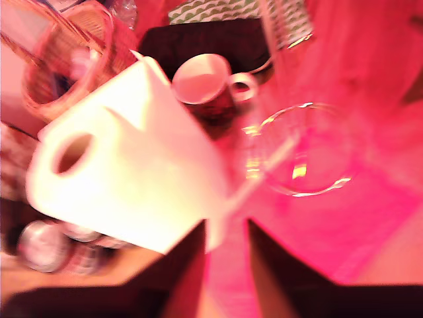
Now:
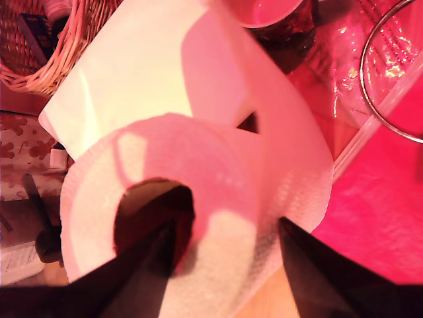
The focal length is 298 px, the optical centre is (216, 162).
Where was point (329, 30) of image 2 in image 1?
[241, 120]
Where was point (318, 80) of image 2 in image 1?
[231, 147]
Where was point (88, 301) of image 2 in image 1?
on the gripper
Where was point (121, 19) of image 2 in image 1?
[113, 84]
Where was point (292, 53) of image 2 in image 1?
[218, 129]
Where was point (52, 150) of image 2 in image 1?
hidden
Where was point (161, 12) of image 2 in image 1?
[138, 85]
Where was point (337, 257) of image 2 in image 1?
on the gripper
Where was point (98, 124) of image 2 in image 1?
hidden
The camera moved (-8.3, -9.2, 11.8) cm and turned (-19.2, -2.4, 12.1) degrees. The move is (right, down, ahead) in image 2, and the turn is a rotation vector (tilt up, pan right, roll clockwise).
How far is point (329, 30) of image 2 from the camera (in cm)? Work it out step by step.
In image 1: (241, 120)
Lens distortion: small
Without the rotation = (241, 120) rotated by (19.2, 2.4, -12.1) degrees = (235, 3)
Parallax in x = 235 − 329 = -94 px
Pixels from centre = 235 − 216 = 19 px
Depth = (focal length × move right − pixels from centre × move ahead) ÷ parallax = (298 × (-8.3) − 19 × 11.8) ÷ (-94) = (-2473.4 − 224.2) ÷ (-94) = -2697.6 ÷ (-94) = 28.7 cm
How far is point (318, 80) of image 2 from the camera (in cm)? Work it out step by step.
In image 1: (231, 147)
Lens distortion: small
Without the rotation = (231, 147) rotated by (19.2, 2.4, -12.1) degrees = (230, 37)
Parallax in x = 230 − 318 = -88 px
Pixels from centre = 230 − 216 = 14 px
Depth = (focal length × move right − pixels from centre × move ahead) ÷ parallax = (298 × (-8.3) − 14 × 11.8) ÷ (-88) = (-2473.4 − 165.2) ÷ (-88) = -2638.6 ÷ (-88) = 30.0 cm
